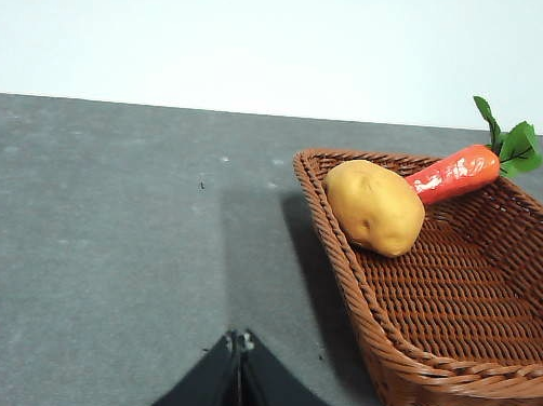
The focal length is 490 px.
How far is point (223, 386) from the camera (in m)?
0.100
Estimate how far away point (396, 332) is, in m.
0.241
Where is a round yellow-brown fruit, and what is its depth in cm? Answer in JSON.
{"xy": [376, 207], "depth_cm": 37.5}
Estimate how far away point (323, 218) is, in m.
0.344
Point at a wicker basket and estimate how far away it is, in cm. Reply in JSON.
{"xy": [463, 321], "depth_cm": 34.6}
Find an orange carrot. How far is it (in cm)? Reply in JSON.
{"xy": [471, 167], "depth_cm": 43.2}
